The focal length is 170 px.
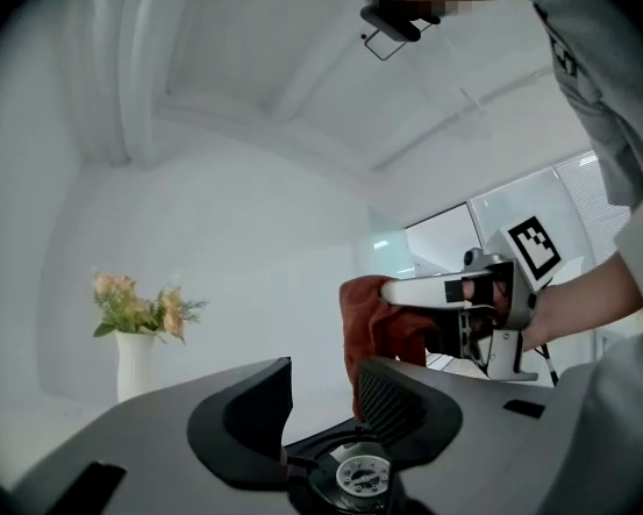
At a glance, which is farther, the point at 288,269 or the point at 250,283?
the point at 288,269

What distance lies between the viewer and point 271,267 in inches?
43.15

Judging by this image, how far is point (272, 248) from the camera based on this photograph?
114.0 centimetres

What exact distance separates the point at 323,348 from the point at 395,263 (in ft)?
4.233

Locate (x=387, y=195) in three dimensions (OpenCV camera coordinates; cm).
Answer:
(95.6, -90.9, 242.3)

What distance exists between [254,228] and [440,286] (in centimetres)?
113.3

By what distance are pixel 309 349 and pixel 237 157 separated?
149.0 cm

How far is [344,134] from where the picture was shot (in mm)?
2076

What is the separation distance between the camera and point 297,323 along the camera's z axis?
107.5cm

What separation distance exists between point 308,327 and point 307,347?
0.429 ft

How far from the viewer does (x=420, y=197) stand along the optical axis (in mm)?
2061

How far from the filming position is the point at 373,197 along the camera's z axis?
2.086 m

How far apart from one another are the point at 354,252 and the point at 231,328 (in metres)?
1.141

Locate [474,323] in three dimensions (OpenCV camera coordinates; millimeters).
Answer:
(146, 60, 128)

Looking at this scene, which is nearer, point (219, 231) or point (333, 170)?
point (219, 231)

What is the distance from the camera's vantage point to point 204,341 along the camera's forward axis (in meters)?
0.748

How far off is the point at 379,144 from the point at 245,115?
1.724m

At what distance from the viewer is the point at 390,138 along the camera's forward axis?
6.850ft

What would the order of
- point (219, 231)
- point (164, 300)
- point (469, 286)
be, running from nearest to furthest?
point (469, 286)
point (164, 300)
point (219, 231)

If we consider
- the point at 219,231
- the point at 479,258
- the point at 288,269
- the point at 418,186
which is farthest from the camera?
the point at 418,186

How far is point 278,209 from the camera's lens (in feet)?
4.128

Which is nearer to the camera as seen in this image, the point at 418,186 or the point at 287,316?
the point at 287,316

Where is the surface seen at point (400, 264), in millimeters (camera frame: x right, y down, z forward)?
(936, 74, 1977)
